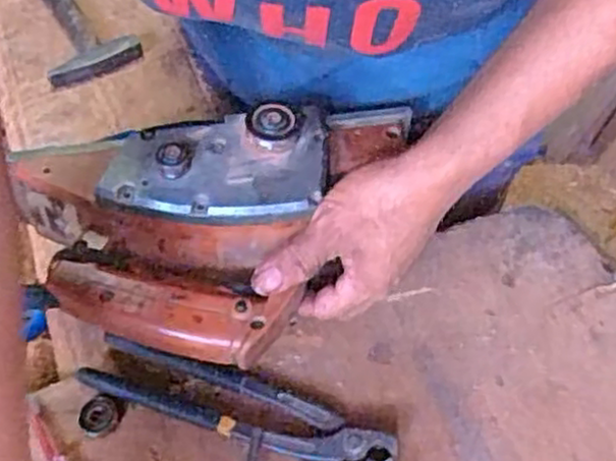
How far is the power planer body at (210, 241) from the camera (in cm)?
48.4
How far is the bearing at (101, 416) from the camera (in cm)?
49.3
